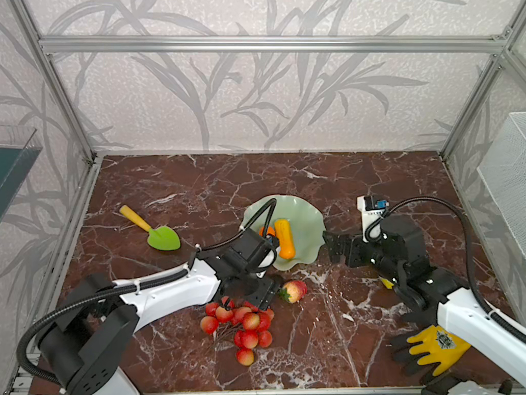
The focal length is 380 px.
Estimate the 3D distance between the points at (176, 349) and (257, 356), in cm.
18.3
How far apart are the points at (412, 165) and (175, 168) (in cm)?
76.3
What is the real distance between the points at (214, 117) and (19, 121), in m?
0.524
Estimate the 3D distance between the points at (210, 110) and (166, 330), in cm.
63.8
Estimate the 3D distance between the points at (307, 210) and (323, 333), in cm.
31.7
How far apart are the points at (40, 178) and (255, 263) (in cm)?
67.0
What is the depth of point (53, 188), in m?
1.081
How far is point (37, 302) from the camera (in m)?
0.971
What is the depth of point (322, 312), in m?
0.904
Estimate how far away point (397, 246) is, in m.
0.610
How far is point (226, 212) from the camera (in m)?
1.092
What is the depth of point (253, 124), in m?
1.195
